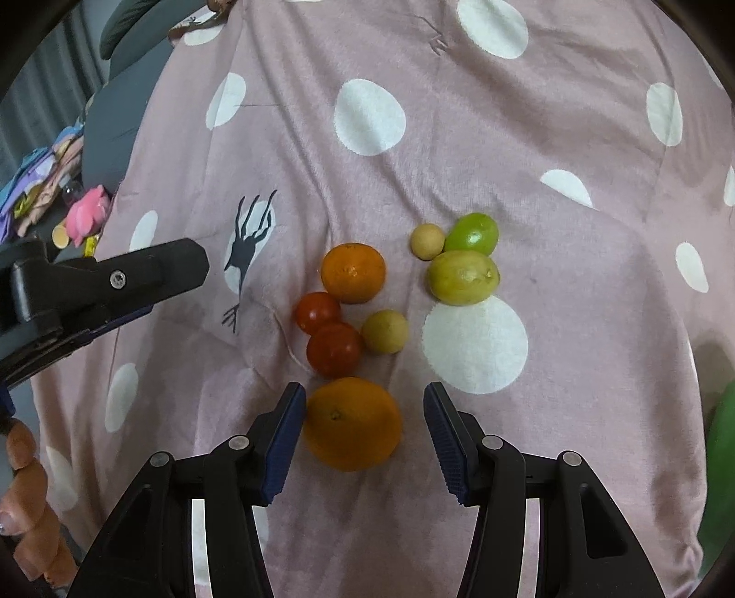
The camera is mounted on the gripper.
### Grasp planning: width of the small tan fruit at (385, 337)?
2.7 cm.

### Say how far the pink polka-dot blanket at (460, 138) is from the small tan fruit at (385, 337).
17.8 cm.

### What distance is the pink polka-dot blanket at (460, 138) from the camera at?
19.4 cm.

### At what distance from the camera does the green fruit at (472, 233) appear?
17.4 cm.

